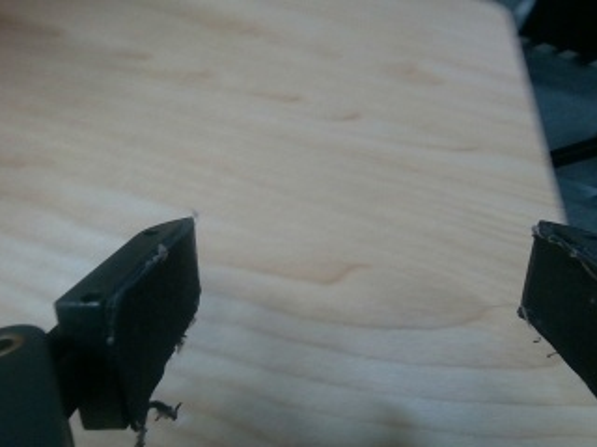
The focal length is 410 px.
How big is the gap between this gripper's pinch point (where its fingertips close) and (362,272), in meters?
0.04

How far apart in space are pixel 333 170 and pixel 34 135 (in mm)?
126

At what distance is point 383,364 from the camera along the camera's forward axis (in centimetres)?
12.8

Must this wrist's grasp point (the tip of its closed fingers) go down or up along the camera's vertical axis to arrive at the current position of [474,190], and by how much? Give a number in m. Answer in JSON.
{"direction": "up", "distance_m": 0.022}

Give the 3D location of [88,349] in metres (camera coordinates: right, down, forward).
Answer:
(-0.032, 0.020, 0.064)

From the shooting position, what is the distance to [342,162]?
0.19 metres

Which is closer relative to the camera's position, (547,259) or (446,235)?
(547,259)

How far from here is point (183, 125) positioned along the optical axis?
0.622ft

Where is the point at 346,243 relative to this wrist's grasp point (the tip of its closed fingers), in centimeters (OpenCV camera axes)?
(0.4, 0.1, 4.6)

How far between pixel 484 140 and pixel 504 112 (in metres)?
0.04

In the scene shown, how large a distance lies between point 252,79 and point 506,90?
0.17 m

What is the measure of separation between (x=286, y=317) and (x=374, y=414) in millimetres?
40

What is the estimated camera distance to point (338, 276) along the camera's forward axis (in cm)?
14.7

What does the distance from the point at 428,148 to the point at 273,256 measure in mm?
109

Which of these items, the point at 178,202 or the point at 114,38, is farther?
the point at 114,38

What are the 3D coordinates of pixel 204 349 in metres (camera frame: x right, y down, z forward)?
(-0.028, 0.038, 0.123)

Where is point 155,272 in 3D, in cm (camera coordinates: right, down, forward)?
(-2.7, 0.9, 7.7)

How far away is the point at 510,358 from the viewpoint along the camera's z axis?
13.5 centimetres

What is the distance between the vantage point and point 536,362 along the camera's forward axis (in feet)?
0.45

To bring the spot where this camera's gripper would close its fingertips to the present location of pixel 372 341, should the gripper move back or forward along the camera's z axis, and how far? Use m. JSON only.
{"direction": "forward", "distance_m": 0.021}

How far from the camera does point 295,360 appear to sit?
4.91 inches

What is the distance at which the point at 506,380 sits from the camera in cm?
12.9

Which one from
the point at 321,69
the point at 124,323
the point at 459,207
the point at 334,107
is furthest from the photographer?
the point at 321,69

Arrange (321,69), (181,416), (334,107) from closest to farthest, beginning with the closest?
1. (181,416)
2. (334,107)
3. (321,69)

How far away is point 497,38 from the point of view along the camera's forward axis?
1.056 feet

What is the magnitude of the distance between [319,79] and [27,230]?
165 millimetres

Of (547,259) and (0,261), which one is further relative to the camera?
(0,261)
